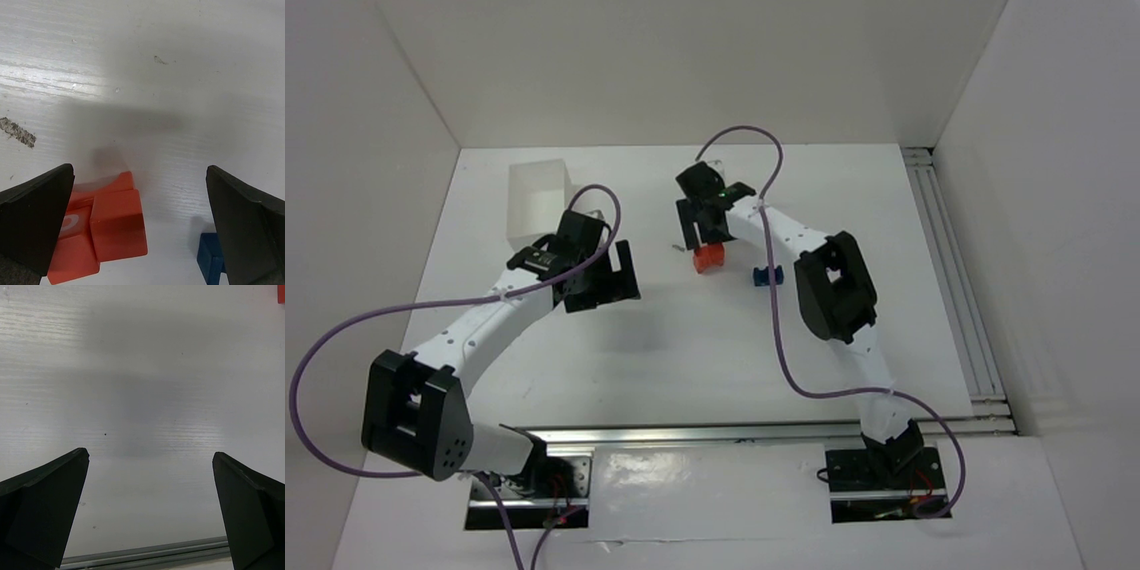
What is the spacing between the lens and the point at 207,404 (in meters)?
0.257

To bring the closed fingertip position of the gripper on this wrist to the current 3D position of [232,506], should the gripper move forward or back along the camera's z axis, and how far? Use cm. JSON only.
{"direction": "back", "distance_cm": 4.3}

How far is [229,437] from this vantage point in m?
0.278

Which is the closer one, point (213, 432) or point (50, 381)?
point (50, 381)

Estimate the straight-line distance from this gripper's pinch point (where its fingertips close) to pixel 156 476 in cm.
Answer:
13.5

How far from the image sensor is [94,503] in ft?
0.900

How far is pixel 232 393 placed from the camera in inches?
10.14

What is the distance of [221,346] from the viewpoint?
236mm

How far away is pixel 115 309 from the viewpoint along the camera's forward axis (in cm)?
20.6

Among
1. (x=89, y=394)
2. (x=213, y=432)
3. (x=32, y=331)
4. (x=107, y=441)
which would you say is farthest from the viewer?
(x=213, y=432)

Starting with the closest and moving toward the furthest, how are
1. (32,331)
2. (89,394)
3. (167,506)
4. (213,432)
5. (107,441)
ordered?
(32,331) → (89,394) → (107,441) → (213,432) → (167,506)

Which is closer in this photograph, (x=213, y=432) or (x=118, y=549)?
(x=213, y=432)

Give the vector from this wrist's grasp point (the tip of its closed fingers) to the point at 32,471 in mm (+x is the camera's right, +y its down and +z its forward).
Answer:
(-53, 1, -42)

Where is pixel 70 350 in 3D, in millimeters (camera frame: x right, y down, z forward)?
(-64, -68, 212)

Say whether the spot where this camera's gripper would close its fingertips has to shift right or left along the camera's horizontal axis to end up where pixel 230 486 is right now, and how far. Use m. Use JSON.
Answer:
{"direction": "right", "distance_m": 0.038}

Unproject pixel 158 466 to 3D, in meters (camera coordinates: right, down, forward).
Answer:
(0.019, 0.046, 0.273)

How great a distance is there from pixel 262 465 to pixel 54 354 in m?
0.284

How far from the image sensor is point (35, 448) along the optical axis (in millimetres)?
237

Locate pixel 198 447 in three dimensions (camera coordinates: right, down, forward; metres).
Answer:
(0.067, 0.024, 0.275)

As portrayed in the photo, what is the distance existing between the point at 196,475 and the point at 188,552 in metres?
0.134

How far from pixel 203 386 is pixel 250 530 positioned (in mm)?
184

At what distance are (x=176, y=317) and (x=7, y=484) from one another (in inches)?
7.77

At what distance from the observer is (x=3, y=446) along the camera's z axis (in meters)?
0.231

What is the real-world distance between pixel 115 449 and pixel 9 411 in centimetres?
10.6

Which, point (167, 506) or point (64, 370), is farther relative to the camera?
point (167, 506)

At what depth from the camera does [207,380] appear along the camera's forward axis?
246 millimetres

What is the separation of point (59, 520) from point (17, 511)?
3.6 centimetres
